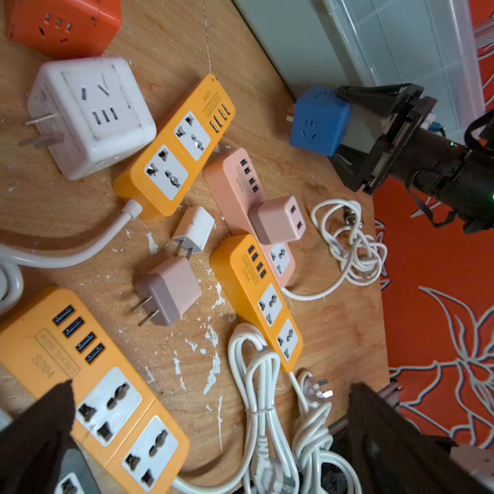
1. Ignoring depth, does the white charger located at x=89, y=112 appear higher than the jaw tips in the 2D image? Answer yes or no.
Yes.
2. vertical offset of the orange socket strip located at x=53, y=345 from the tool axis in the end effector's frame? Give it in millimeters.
Down: 39 millimeters.
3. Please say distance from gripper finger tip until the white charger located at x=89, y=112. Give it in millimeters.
159 millimeters.
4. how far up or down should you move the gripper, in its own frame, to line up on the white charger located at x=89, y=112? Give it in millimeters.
Up: 77 millimeters.
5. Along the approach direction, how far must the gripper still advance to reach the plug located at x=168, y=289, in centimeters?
12.3 centimeters.
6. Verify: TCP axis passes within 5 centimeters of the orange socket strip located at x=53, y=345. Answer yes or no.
No.
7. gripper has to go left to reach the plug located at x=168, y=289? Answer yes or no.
Yes.
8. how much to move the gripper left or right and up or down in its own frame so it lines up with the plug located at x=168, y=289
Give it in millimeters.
Left: 32 millimeters / down: 48 millimeters.
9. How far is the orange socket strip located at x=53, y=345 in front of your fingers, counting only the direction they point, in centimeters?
5.7 centimeters.
